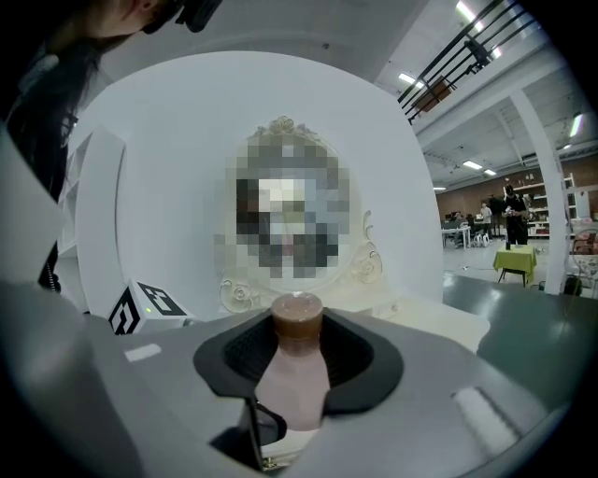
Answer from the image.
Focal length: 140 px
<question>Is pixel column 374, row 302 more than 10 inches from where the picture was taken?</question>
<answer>yes</answer>
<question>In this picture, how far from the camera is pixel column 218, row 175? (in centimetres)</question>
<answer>48.3 centimetres</answer>
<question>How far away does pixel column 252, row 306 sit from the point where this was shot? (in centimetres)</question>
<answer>47.3 centimetres</answer>
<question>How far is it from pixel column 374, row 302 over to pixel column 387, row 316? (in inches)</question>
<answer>3.6 inches</answer>
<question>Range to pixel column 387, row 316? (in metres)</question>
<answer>0.423 metres</answer>
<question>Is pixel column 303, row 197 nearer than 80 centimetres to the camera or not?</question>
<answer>yes</answer>
